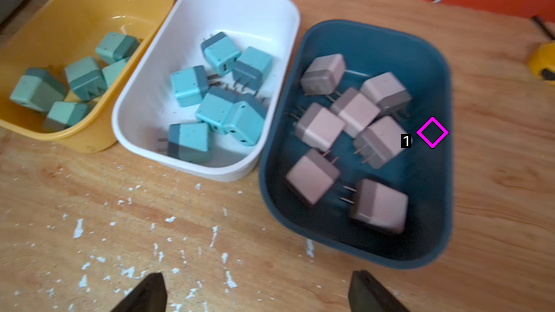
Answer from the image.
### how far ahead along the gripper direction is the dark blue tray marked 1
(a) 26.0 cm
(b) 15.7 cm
(b)

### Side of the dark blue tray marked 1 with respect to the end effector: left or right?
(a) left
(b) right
(b)

